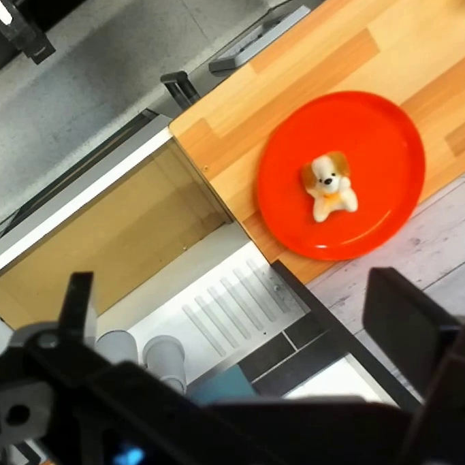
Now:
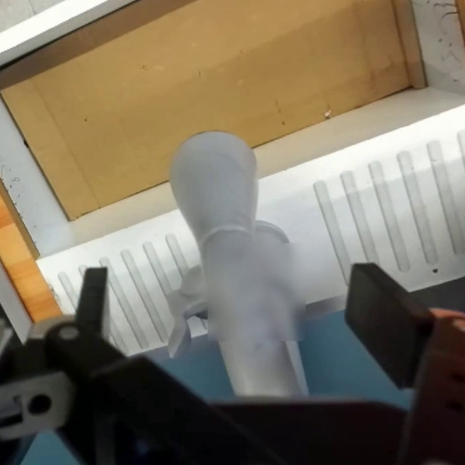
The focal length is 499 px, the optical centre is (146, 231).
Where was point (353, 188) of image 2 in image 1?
[204, 303]
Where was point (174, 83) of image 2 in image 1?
[86, 257]
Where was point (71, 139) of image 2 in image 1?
[31, 308]
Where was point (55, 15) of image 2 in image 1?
[6, 255]
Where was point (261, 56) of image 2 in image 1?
[134, 229]
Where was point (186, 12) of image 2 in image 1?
[81, 218]
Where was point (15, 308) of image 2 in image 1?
hidden
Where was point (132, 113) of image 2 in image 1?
[65, 281]
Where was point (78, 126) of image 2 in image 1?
[33, 299]
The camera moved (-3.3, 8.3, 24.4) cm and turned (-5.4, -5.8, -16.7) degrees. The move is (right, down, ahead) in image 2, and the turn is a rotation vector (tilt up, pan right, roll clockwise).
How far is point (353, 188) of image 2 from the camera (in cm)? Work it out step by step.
Same point in image 1: (204, 303)
Lens distortion: small
Corrected for the turn = (204, 303) rotated by (5.4, 5.8, 16.7) degrees = (238, 278)
Parallax in x = 238 - 353 = -115 px
Pixels from centre = 238 - 146 = 92 px
Depth = (focal length * move right - pixels from centre * move ahead) / parallax = (499 * (-3.3) - 92 * 24.4) / (-115) = (-1646.7 - 2244.8) / (-115) = -3891.5 / (-115) = 33.8 cm
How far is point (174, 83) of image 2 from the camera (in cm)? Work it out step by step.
Same point in image 1: (86, 257)
Lens distortion: small
Corrected for the turn = (86, 257) rotated by (5.4, 5.8, 16.7) degrees = (138, 200)
Parallax in y = 200 - 83 = 117 px
Pixels from centre = 200 - 231 = -31 px
Depth = (focal length * move down - pixels from centre * move ahead) / parallax = (499 * 8.3 - (-31) * 24.4) / 117 = (4141.7 - (-756.4)) / 117 = 4898.1 / 117 = 41.9 cm
